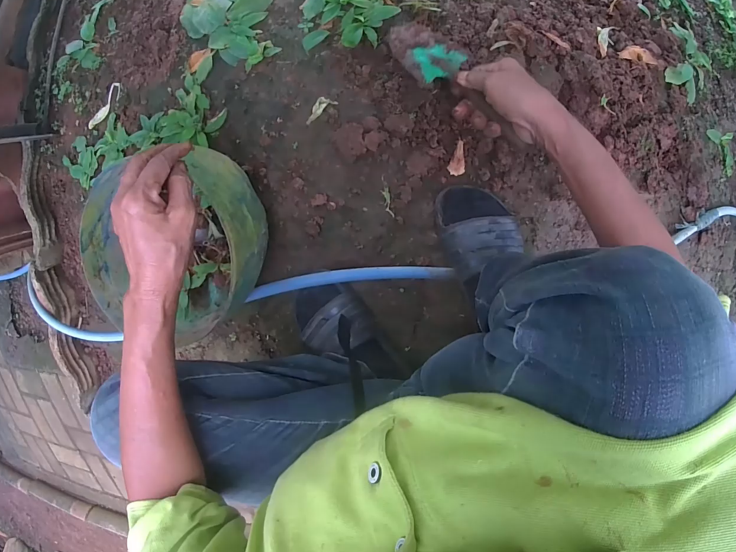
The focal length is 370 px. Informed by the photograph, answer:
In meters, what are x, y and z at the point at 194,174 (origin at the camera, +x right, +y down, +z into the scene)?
(-0.173, -0.103, 0.325)

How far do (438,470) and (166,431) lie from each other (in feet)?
0.721

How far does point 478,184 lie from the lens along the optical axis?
461 mm

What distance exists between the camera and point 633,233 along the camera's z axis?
253 millimetres

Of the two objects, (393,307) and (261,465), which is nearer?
(261,465)

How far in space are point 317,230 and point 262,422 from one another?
26.5 cm

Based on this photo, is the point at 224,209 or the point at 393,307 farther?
the point at 393,307

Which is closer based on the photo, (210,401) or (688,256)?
(210,401)

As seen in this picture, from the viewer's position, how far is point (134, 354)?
241mm

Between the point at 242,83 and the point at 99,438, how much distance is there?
1.504 ft

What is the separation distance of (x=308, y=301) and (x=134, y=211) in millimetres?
312

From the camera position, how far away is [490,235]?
1.452 ft

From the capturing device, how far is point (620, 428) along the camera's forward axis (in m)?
0.097

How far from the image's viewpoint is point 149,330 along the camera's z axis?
24.5cm

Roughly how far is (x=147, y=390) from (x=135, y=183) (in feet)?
0.524

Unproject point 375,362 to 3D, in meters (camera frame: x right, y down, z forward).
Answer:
(0.010, 0.120, 0.498)

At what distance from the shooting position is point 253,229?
39.2cm

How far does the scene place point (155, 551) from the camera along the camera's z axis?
0.563 feet

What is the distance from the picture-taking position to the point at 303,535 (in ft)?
0.588

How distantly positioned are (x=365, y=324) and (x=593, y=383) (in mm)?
399

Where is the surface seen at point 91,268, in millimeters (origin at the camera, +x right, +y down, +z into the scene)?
(-357, -17, 370)

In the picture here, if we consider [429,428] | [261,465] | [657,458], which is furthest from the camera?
[261,465]

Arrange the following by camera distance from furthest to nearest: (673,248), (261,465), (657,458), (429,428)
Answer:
(261,465)
(673,248)
(429,428)
(657,458)
